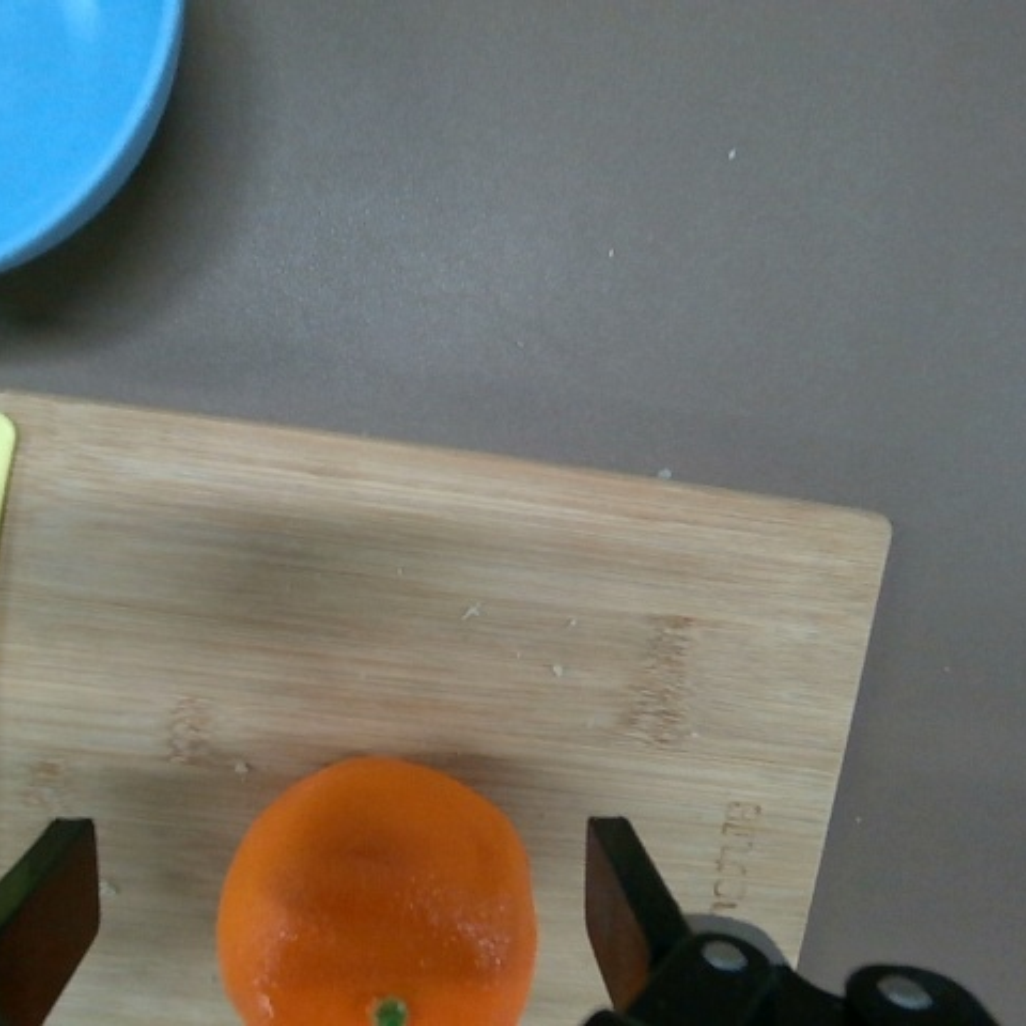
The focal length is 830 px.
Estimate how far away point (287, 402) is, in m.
0.22
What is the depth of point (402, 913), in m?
0.17
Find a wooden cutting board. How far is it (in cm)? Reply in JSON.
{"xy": [234, 608], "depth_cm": 21.3}
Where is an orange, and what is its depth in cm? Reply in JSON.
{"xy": [377, 907], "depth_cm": 17.2}
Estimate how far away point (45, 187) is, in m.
0.19
